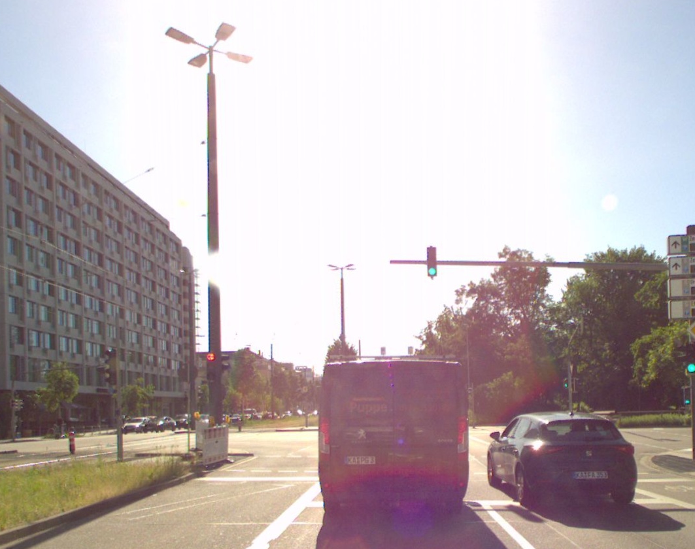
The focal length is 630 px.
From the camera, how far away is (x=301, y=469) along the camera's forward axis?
15516 millimetres

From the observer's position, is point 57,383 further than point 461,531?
Yes

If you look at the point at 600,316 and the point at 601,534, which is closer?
the point at 601,534

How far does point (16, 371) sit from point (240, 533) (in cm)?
6337

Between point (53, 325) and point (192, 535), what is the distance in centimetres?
6938

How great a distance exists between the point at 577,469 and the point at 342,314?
40981mm

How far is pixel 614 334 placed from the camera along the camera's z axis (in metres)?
70.9

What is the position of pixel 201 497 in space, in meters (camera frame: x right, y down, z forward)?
(-2.59, 3.91, 10.97)

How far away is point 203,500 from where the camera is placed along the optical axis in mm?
10330

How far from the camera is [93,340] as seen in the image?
3097 inches

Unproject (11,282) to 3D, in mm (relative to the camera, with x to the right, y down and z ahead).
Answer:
(-31615, 1223, 63671)

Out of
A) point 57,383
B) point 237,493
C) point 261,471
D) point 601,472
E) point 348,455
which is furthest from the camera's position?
point 57,383

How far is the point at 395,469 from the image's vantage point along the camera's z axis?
7.98 meters

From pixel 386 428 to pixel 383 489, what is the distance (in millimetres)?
809

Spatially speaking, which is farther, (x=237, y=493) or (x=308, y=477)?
(x=308, y=477)

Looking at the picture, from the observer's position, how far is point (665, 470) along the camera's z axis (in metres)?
13.9

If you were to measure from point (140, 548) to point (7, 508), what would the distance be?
3.10 metres

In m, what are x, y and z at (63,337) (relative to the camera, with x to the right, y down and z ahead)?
(-31.06, 7.23, 72.46)

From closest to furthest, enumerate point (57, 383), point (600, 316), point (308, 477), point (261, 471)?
point (308, 477) → point (261, 471) → point (57, 383) → point (600, 316)

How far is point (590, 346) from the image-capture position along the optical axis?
228ft

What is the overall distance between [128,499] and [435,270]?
33.8 ft

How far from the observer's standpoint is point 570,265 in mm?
17262

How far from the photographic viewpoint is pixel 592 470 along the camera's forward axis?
849 centimetres
